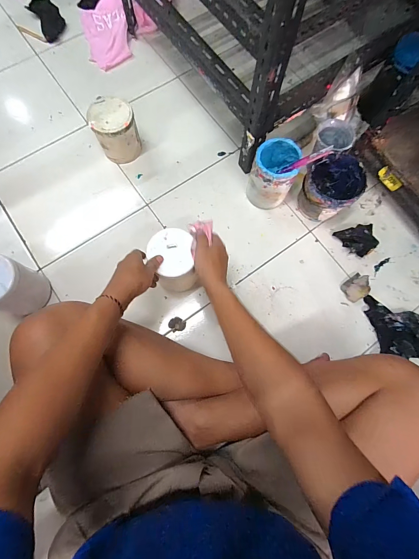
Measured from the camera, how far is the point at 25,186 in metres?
0.717

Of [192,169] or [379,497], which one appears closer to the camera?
[379,497]

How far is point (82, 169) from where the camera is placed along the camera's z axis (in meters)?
0.738

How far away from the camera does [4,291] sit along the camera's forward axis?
502 mm

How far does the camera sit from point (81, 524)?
0.384 metres

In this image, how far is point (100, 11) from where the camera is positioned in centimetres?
87.4

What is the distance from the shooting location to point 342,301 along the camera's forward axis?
66.3 centimetres

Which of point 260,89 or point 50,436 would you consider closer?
point 50,436

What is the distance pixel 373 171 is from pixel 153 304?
65.3 cm

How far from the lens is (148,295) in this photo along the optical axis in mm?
639

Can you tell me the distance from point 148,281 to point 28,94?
765mm

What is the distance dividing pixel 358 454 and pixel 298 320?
37.0 centimetres

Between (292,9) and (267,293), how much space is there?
495 millimetres

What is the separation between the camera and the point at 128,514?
37.8 cm

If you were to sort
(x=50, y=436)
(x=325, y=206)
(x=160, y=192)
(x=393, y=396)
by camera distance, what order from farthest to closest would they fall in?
1. (x=160, y=192)
2. (x=325, y=206)
3. (x=393, y=396)
4. (x=50, y=436)

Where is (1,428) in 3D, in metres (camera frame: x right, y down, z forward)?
(-0.194, 0.140, 0.256)

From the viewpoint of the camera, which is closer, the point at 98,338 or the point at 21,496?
the point at 21,496

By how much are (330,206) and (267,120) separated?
0.752 ft

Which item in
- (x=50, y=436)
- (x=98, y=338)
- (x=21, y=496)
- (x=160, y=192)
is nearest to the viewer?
(x=21, y=496)

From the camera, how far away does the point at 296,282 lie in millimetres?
671

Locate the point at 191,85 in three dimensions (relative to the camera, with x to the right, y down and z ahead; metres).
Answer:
(-0.053, -0.572, 0.809)

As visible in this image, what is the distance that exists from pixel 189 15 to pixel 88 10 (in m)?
0.326

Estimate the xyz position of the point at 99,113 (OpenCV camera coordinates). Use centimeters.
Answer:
(-25.7, -38.6, 63.8)
